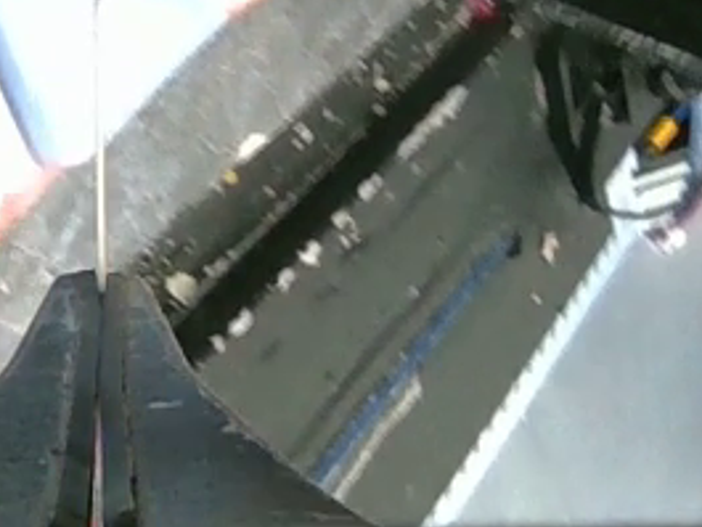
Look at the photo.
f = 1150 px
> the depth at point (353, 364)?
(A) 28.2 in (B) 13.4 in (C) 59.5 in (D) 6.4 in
(B)
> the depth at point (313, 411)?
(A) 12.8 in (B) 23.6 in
(A)
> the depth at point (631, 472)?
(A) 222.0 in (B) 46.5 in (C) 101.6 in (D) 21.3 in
(D)
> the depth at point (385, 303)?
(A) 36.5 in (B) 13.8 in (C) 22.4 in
(B)
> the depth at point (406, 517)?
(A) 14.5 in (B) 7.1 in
(A)
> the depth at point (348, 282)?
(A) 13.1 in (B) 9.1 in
(A)
